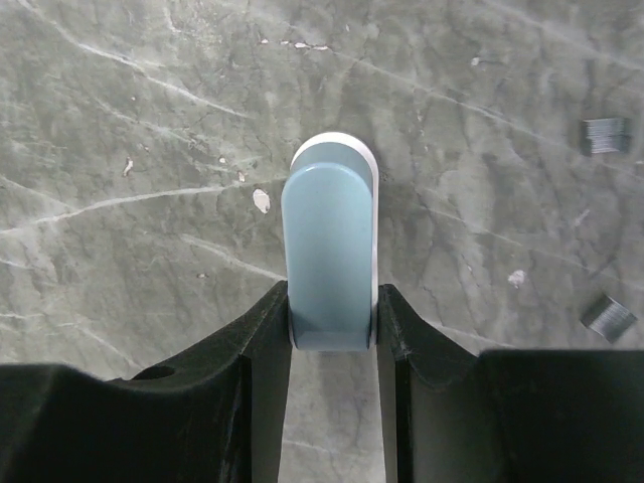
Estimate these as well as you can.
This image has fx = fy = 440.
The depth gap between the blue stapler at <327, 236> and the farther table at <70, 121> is 45 millimeters.
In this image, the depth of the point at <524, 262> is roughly 150 millimeters.
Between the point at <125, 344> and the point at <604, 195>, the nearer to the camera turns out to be the point at <604, 195>.
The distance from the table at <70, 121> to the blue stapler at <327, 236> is 103 millimeters.
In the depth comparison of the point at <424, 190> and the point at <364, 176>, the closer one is the point at <364, 176>.
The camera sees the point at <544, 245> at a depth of 147 millimeters.
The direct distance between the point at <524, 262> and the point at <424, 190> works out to 45 millimeters.
